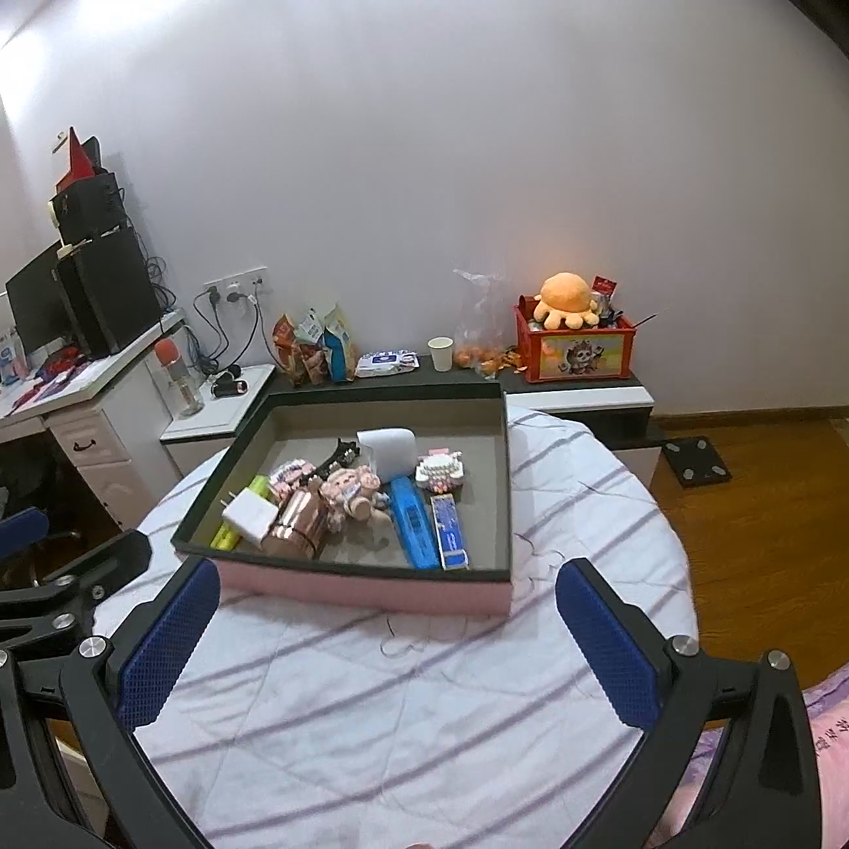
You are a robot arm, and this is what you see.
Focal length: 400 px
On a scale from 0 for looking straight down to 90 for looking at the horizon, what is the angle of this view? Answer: 55 degrees
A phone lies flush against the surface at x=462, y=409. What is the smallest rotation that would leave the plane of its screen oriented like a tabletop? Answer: 80 degrees
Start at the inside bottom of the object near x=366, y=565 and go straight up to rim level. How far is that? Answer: 5 centimeters
